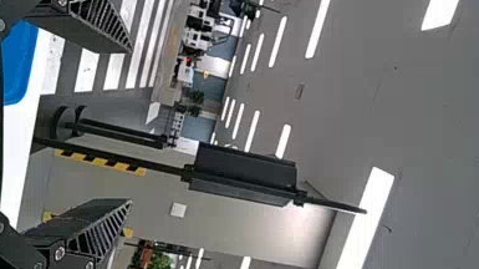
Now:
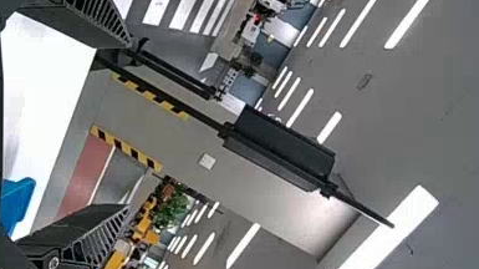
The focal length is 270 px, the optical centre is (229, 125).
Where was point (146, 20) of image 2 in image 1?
[77, 89]
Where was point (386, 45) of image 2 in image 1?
[306, 55]
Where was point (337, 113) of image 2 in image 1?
[287, 126]
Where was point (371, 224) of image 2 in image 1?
[348, 217]
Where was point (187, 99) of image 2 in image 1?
[140, 153]
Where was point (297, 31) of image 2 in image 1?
[229, 62]
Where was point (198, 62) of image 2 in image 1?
[142, 116]
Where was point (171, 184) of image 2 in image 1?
[147, 248]
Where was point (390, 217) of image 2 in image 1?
[361, 204]
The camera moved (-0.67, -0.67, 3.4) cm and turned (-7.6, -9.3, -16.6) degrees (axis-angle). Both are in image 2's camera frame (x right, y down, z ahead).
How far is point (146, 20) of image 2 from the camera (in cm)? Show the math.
Match in image 1: (77, 89)
Lens distortion: small
Corrected for the turn = (77, 89) rotated by (7.6, 9.3, 16.6) degrees = (146, 21)
Shift in y = 21 - 20 = 1 px, too small to triangulate
Estimated depth ≈ 241.8 cm
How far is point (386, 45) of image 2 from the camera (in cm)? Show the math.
Match in image 1: (306, 55)
Lens distortion: small
Corrected for the turn = (306, 55) rotated by (7.6, 9.3, 16.6) degrees = (385, 44)
Shift in x = 385 - 386 = -1 px, too small to triangulate
Estimated depth ≈ 390.0 cm
